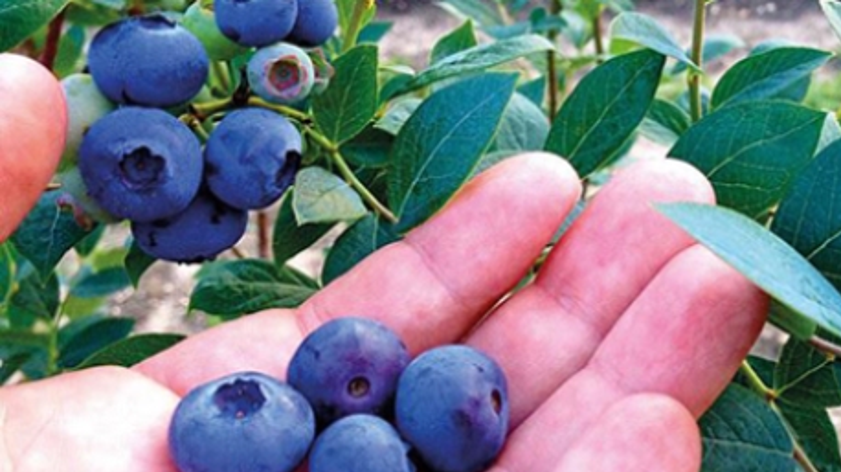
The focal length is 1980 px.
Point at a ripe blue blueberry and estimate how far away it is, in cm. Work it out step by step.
Position in the image: (241, 434)
Edges: (169, 450), (313, 417)
Size in pixels = √((313 − 169)² + (450 − 417)²) = 148 px
True size ≈ 2.2 cm
Depth = focal length × true size / size in pixels = 1980 × 2.2 / 148 = 29.4 cm
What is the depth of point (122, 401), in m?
0.319
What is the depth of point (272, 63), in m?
0.287
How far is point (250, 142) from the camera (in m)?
0.288
